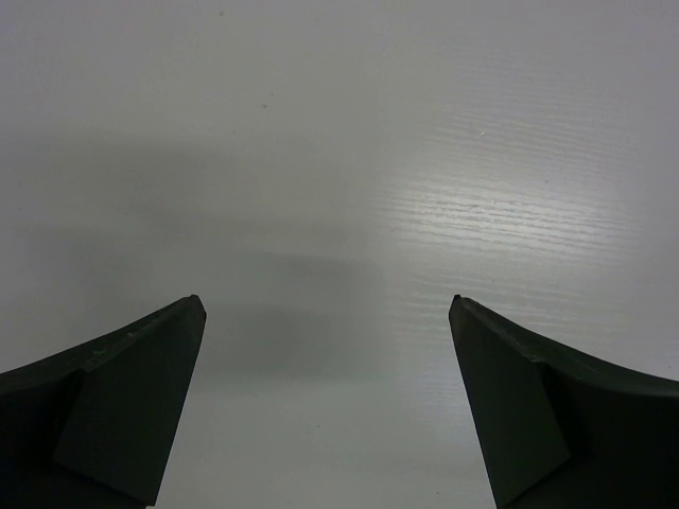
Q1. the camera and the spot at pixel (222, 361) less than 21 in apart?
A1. yep

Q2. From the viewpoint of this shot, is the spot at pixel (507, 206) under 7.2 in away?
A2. nope

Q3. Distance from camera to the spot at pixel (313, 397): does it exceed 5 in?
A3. yep

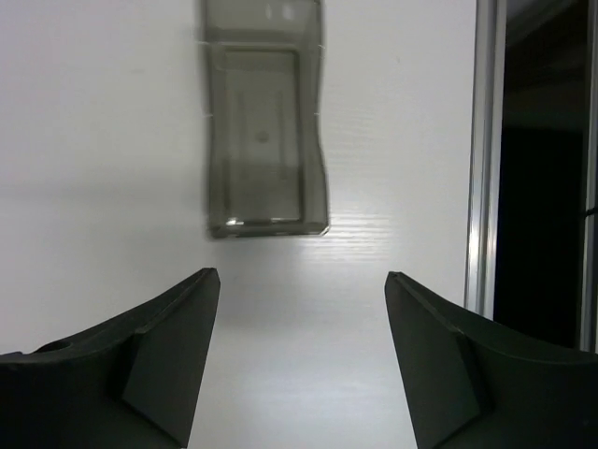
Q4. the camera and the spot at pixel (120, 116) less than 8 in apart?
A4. nope

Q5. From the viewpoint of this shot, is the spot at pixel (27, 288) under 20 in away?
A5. yep

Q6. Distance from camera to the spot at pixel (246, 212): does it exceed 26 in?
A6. nope

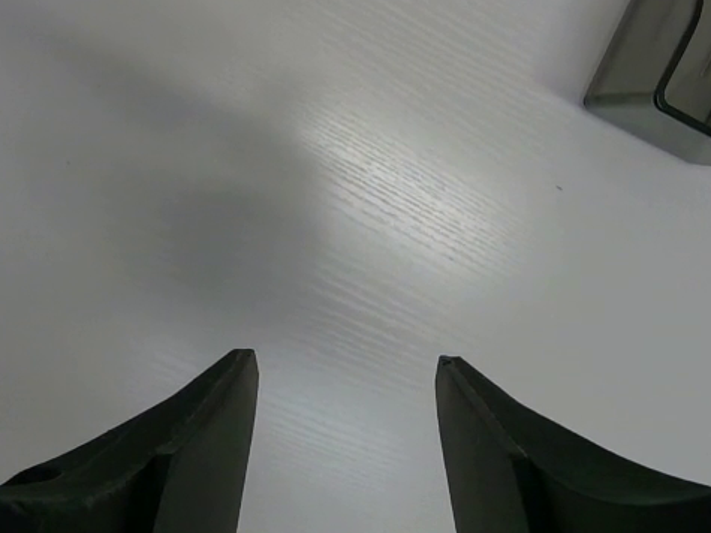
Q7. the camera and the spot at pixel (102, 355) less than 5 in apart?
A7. nope

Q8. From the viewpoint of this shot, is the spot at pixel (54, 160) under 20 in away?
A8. yep

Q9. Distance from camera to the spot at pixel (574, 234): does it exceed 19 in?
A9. nope

